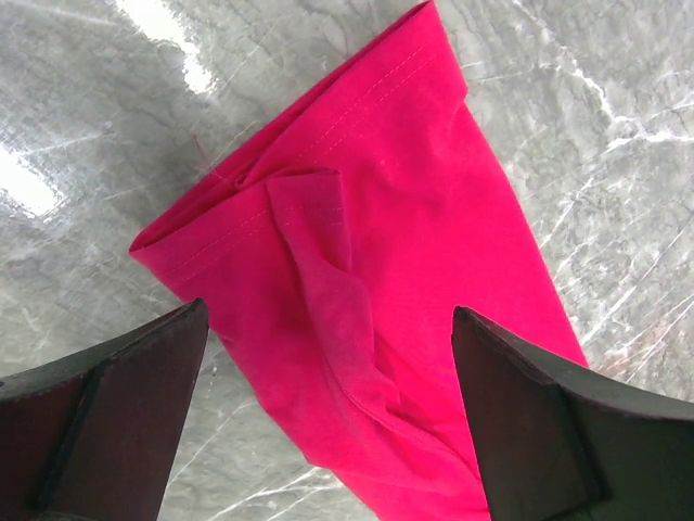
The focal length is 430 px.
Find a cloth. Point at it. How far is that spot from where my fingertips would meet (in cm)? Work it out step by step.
Where the fingertips would meet: at (328, 313), depth ≈ 14.9 cm
Cloth: at (333, 243), depth ≈ 20.6 cm
Forward = object depth − fingertip depth = 20.6 − 14.9 = 5.7 cm
Right of the fingertips ≈ 0.0 cm
Down from the fingertips ≈ -2.7 cm
Distance = √(forward² + right² + down²) = √(5.7² + 0.0² + (-2.7)²) = 6.3 cm
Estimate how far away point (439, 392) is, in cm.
29.5
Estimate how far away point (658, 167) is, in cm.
30.8
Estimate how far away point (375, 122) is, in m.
0.193
